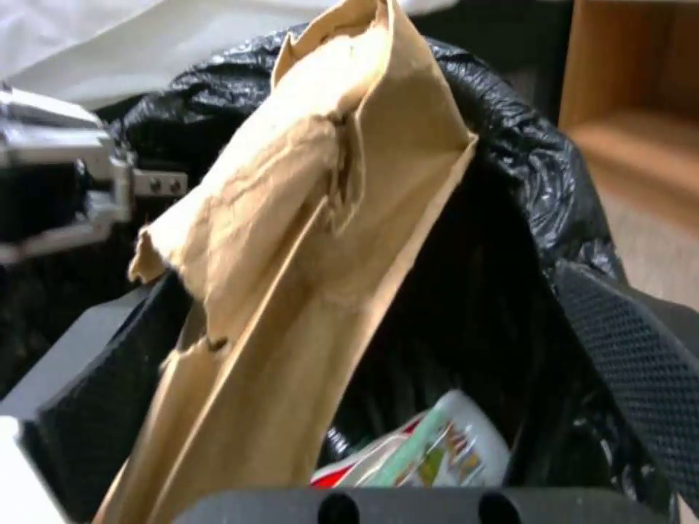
Between the spot at (539, 100) and the spot at (20, 223), what's the distance (centimeters)? Roughly is fine.
Answer: 87 centimeters
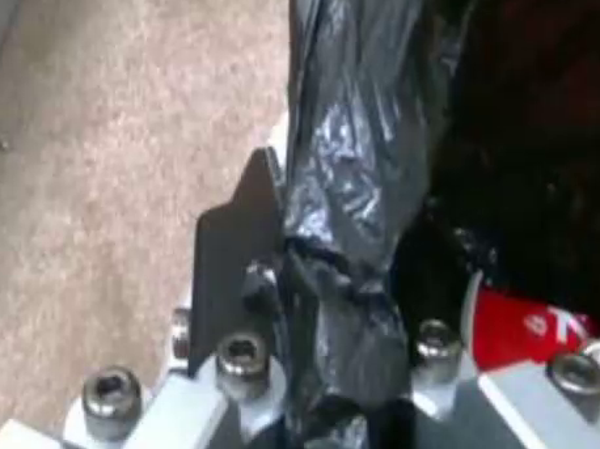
Between the spot at (114, 242) and the spot at (55, 352), what's the distance (centimeters)? Roughly is fine.
Answer: 8 centimeters
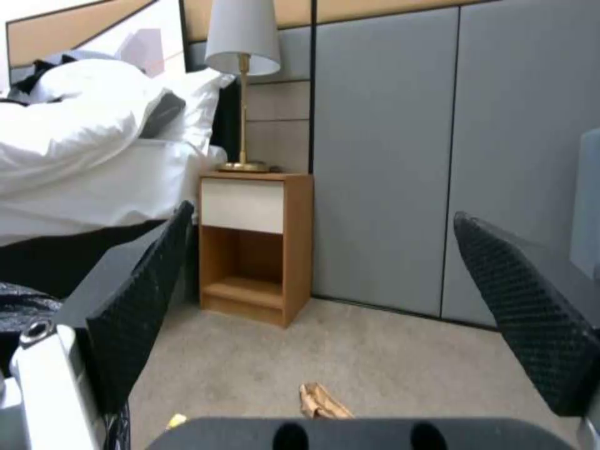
Between the lamp at pixel (243, 75) and the spot at (457, 286), what's the distance (centimeters)? Roughly is fine.
Answer: 105 centimeters
